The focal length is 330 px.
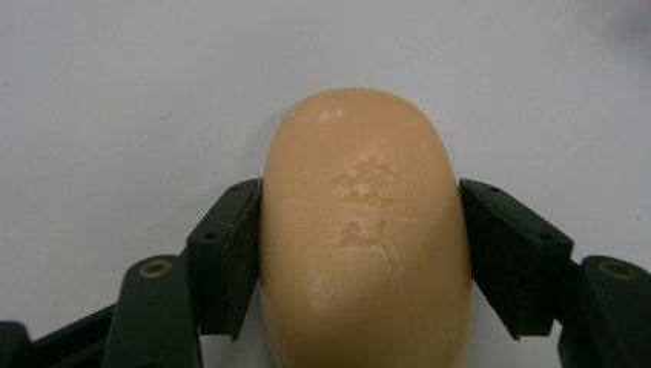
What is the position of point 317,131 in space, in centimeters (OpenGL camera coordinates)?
(-0.2, 1.3, -8.4)

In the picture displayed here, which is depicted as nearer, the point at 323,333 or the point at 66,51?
the point at 323,333

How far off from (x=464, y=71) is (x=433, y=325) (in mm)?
105

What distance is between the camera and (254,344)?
9.5 centimetres

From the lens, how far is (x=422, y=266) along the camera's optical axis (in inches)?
2.80

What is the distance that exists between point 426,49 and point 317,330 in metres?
0.119

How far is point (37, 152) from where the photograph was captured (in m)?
0.114

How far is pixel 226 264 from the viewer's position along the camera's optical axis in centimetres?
6.4

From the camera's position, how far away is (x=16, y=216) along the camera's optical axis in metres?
0.106

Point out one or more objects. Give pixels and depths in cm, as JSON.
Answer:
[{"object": "soap", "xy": [366, 230], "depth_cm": 7.2}]

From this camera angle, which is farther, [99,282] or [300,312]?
[99,282]

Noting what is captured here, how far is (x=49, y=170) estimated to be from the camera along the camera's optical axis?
112 millimetres

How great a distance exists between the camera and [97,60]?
12.9 cm

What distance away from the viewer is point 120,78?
0.413ft

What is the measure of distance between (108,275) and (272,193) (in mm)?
62

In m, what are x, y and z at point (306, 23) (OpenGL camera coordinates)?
(-0.007, 0.067, -0.140)

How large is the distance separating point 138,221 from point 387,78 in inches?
4.06

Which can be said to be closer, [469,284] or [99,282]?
[469,284]
